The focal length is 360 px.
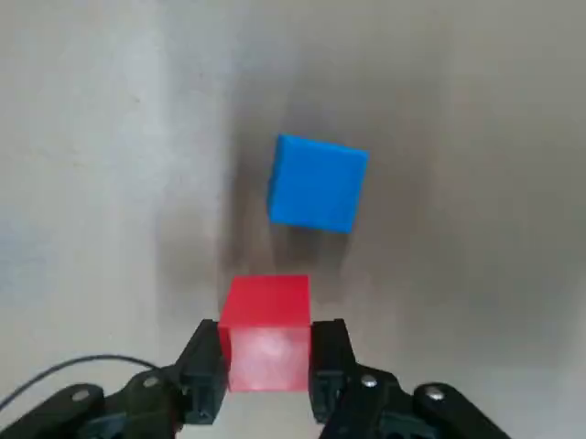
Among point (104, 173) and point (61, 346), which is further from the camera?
point (61, 346)

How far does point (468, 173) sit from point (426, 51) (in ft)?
0.214

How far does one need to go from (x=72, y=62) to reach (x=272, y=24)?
0.088 meters

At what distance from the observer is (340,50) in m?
0.162

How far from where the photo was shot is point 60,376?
190 mm

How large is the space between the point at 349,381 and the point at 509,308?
0.526ft

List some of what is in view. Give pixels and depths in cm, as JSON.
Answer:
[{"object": "blue magnetic block", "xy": [315, 183], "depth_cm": 14.2}, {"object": "red magnetic block", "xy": [266, 328], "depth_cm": 12.1}]

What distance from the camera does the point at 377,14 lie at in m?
0.160

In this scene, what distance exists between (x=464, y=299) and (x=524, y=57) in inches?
5.20

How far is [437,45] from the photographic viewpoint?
0.167 m

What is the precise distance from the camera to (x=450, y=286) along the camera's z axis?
0.667ft

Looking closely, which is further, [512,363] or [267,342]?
[512,363]

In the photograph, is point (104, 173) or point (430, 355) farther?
point (430, 355)

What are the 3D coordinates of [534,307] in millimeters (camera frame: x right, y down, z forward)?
(146, 52, 215)

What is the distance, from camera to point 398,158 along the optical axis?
0.589 feet

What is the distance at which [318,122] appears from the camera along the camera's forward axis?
0.170 meters

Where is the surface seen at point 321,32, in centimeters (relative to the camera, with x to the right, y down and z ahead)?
(1.2, -8.7, 15.9)

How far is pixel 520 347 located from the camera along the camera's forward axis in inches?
8.74
